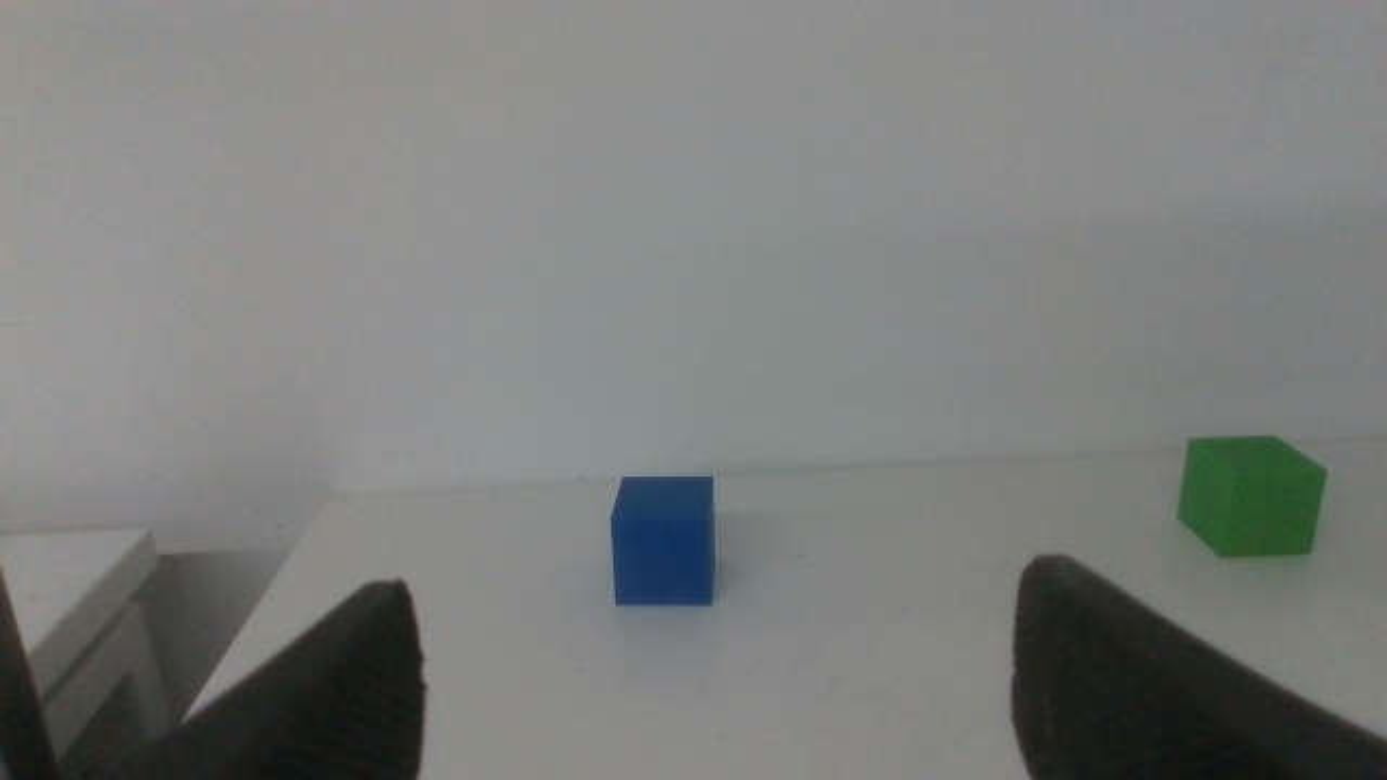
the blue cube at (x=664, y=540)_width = 52 mm.
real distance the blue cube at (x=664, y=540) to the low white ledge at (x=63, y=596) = 338 mm.
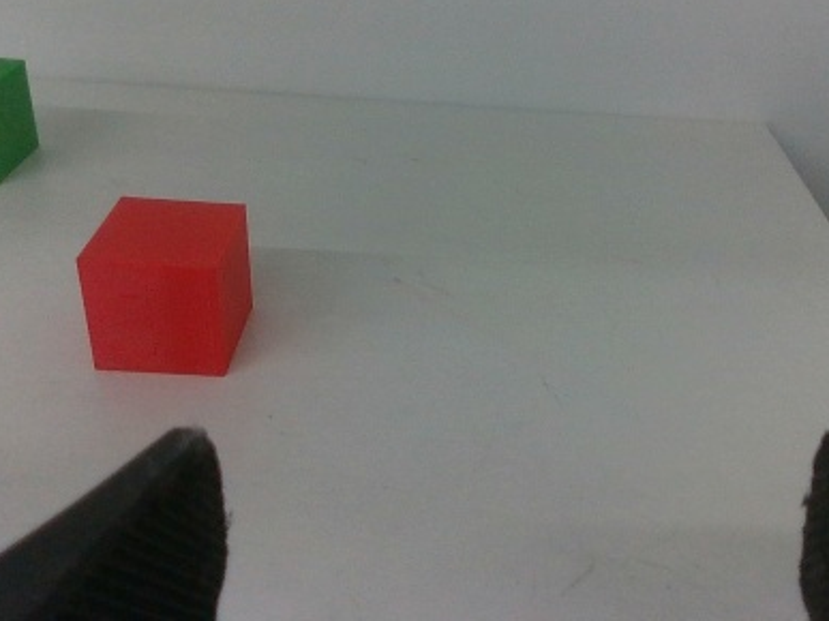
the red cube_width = 70 mm.
